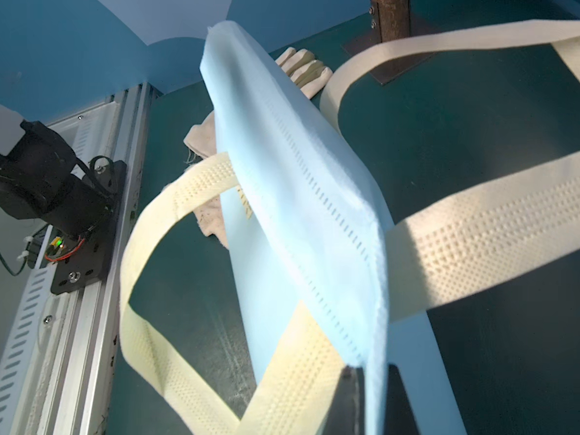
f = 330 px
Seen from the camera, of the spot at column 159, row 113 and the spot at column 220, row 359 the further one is the spot at column 159, row 113.
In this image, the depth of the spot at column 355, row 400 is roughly 8.2 cm.
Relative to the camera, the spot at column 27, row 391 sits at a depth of 43.5 cm.
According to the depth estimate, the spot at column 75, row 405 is 40.5 cm from the camera.
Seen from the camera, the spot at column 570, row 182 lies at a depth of 8.0 cm.
